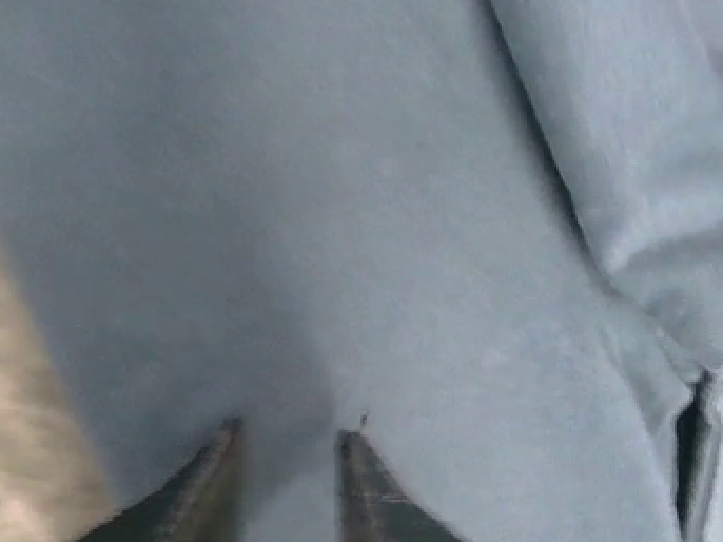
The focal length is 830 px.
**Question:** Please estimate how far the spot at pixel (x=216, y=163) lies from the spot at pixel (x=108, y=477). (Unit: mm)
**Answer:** 59 millimetres

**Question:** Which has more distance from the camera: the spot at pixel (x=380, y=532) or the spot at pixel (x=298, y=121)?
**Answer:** the spot at pixel (x=298, y=121)

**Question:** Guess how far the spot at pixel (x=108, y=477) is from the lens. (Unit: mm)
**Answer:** 143 millimetres

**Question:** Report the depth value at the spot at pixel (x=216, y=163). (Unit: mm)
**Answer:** 137 millimetres

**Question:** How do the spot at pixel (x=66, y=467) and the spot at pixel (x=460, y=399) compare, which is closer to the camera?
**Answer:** the spot at pixel (x=66, y=467)

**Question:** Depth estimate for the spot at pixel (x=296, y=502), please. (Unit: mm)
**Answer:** 156 millimetres

